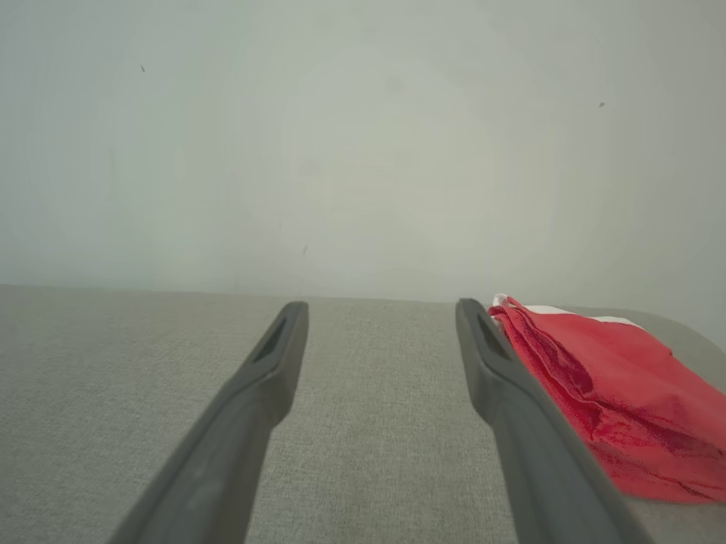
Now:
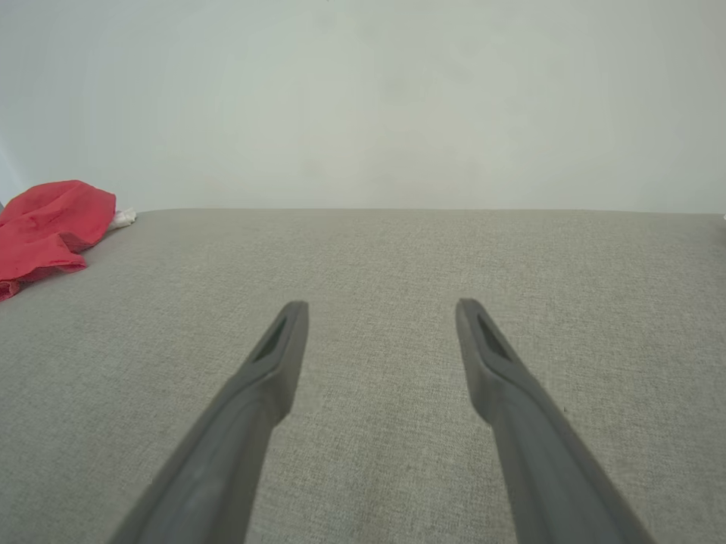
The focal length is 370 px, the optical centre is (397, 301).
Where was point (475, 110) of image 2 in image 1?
[296, 193]
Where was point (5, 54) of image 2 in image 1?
out of view
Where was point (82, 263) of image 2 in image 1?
out of view
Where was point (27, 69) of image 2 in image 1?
out of view
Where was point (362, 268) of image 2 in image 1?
[98, 393]
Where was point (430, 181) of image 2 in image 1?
[258, 258]
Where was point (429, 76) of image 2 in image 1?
[246, 157]
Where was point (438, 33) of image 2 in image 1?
[252, 117]
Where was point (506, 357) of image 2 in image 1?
on the gripper
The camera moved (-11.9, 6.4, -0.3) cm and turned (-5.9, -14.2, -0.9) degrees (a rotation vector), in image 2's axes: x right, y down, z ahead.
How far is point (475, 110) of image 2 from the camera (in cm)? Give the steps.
In image 1: (296, 193)
Lens distortion: small
Without the rotation = (296, 193) rotated by (5.9, 14.2, 0.9) degrees = (390, 154)
Parallax in x = 390 - 475 = -85 px
Pixels from centre = 390 - 397 = -7 px
Depth = (focal length * move right - pixels from centre * move ahead) / parallax = (370 * (-11.9) - (-7) * (-0.3)) / (-85) = (-4403 - 2.1) / (-85) = -4405.1 / (-85) = 51.8 cm
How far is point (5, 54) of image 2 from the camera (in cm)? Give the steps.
In image 1: out of view, so can't triangulate
Estimated depth: about 69.3 cm
